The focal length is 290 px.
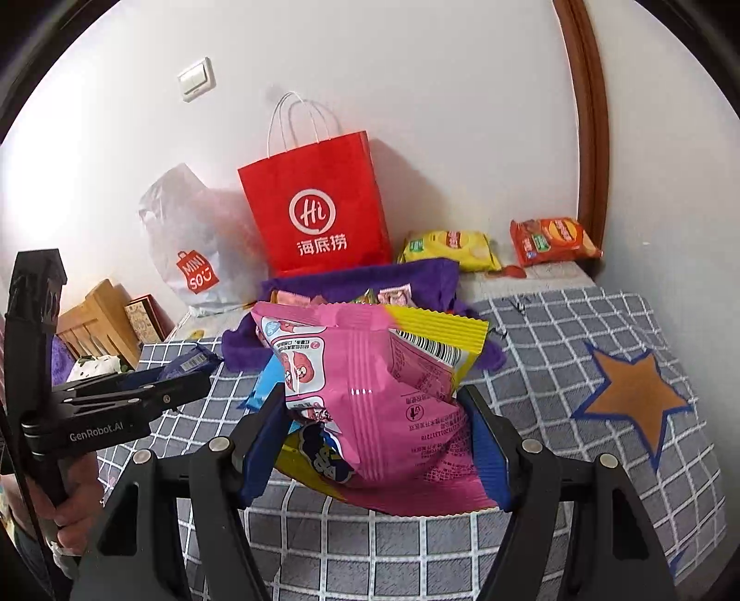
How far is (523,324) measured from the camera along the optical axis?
0.361 m

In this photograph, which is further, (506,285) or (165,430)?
(506,285)

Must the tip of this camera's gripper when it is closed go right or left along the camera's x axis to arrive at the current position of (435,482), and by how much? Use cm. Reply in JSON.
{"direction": "right", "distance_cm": 2.2}

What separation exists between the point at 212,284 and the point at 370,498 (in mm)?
546

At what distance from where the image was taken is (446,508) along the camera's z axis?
92 millimetres

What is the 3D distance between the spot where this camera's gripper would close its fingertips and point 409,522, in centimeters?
15.5

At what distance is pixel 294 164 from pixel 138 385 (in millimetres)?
394

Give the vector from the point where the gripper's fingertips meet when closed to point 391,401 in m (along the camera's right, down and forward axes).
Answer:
(0.004, -0.009, -0.041)

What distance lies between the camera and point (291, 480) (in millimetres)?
251

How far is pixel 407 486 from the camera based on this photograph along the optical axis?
96 mm

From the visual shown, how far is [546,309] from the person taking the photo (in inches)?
14.70

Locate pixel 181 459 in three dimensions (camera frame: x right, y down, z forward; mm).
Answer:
(-60, 44, 64)

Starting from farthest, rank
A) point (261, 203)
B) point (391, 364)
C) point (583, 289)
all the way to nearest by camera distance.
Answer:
point (261, 203) → point (583, 289) → point (391, 364)

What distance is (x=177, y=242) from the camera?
1.450ft

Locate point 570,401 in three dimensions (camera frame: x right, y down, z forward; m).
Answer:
(0.212, 0.095, 0.250)

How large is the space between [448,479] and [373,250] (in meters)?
0.439

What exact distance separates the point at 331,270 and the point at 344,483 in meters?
0.461

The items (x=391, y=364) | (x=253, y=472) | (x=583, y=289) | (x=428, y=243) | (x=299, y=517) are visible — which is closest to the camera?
(x=253, y=472)

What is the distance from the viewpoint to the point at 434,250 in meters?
0.508

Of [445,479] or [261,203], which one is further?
[261,203]

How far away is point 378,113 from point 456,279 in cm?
34.4

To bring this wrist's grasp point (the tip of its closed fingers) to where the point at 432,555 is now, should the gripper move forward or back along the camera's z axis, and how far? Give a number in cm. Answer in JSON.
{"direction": "forward", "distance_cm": 3.9}

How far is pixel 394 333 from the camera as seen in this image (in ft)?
0.340

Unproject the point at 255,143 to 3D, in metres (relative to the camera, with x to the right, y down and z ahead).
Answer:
(-0.247, -0.350, 0.467)

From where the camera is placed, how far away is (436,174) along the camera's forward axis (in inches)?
19.98

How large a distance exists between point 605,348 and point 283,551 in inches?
17.38

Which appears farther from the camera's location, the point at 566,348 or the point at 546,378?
the point at 566,348
